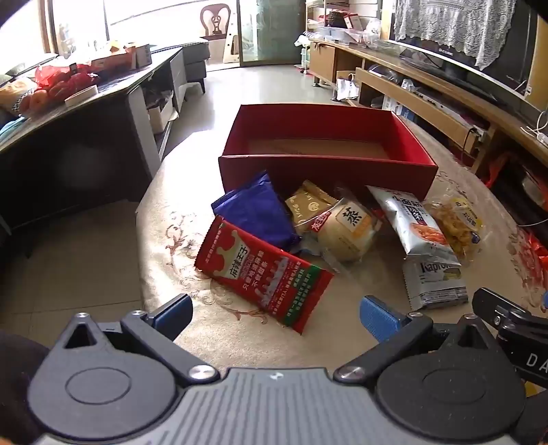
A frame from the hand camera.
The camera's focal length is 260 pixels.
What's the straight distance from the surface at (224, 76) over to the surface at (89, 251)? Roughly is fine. Approximately 2.02 m.
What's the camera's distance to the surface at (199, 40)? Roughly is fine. Approximately 1.31 m.
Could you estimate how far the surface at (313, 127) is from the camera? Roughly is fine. Approximately 0.41 m.
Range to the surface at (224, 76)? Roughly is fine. Approximately 1.94 m.
